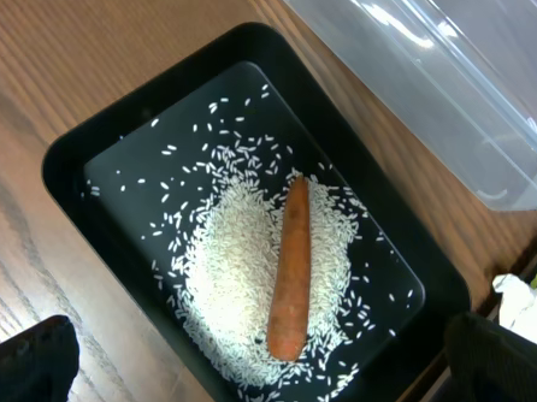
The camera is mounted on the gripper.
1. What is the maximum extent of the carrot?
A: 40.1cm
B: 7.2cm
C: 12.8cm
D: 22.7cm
C
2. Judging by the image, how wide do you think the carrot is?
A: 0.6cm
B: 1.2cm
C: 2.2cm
C
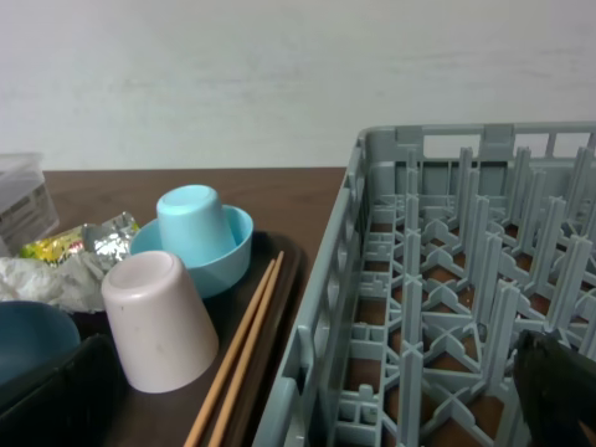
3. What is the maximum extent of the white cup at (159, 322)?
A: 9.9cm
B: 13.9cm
A
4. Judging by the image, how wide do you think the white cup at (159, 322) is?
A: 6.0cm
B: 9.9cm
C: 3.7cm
A
